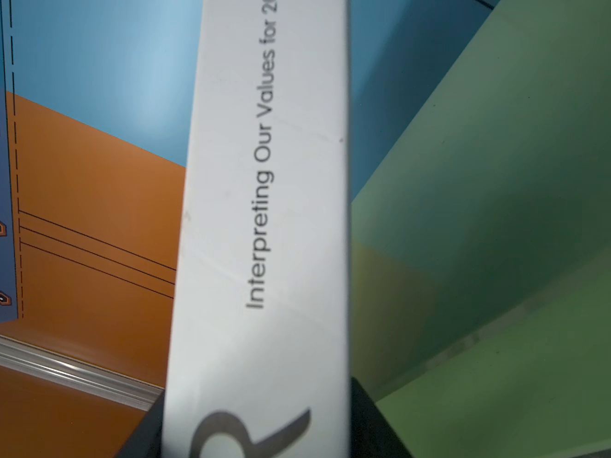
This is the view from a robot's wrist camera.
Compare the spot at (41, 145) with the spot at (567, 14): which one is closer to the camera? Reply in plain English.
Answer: The spot at (567, 14) is the nearer one.
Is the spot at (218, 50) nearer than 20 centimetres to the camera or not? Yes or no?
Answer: Yes.
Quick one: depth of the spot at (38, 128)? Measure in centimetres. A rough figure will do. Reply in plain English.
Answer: 40 centimetres from the camera.
